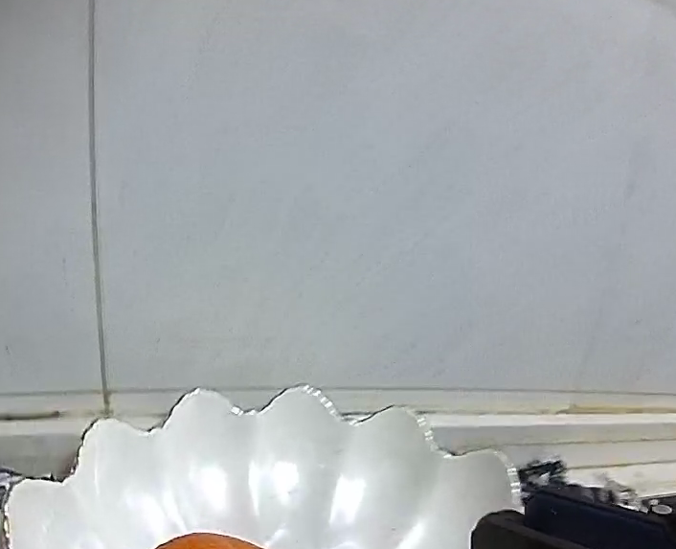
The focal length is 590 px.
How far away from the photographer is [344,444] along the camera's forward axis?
334 mm

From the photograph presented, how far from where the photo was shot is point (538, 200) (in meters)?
0.36

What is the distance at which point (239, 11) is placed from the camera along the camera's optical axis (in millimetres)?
276

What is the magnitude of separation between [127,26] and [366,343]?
228mm

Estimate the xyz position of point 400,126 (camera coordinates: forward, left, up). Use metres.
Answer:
(0.319, -0.036, 0.082)

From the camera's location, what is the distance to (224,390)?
1.146ft

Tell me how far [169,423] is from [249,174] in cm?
14.1

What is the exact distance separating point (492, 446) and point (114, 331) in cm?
26.9

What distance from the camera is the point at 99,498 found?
0.834 feet

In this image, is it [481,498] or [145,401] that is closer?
[481,498]

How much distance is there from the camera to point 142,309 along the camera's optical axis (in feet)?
1.04

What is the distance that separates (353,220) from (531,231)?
11.8 cm

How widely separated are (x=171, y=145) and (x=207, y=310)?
0.10 metres

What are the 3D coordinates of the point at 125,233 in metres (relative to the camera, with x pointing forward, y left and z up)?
(0.301, 0.111, 0.025)

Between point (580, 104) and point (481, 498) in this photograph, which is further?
point (580, 104)

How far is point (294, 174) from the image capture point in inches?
12.36

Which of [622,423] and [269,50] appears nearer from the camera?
[269,50]

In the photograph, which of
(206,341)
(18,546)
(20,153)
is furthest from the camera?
(206,341)

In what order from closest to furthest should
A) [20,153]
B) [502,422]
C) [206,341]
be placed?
[20,153], [206,341], [502,422]

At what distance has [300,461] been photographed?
326mm

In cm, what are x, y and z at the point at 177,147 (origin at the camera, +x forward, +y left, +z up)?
(29.3, 7.9, 6.8)

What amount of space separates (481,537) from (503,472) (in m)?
0.15

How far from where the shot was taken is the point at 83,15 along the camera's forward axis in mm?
256
